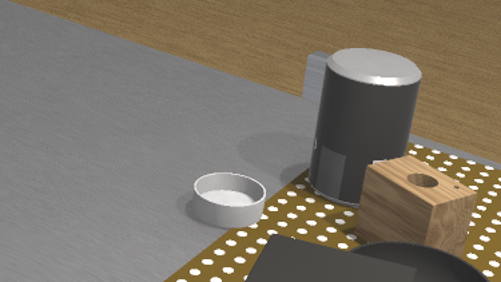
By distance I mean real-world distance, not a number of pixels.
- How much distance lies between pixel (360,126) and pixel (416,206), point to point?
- approx. 9.1 centimeters
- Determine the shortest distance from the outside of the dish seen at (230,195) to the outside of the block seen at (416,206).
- approx. 7.0 centimeters
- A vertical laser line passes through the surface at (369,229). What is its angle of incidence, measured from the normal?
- approx. 90 degrees
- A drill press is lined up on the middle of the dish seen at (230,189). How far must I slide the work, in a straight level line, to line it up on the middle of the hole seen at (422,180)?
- approx. 13.8 centimeters
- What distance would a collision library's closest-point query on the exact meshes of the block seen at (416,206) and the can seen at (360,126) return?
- approx. 2.0 centimeters
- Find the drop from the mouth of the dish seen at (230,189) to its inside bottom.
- approx. 1.4 centimeters
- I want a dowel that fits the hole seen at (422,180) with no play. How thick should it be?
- approx. 2.3 centimeters
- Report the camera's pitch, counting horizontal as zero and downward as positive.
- approx. 24 degrees
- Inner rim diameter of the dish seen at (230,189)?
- approx. 5.2 centimeters
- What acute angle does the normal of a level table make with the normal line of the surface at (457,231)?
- approx. 90 degrees
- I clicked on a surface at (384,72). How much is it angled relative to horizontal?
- approx. 2 degrees
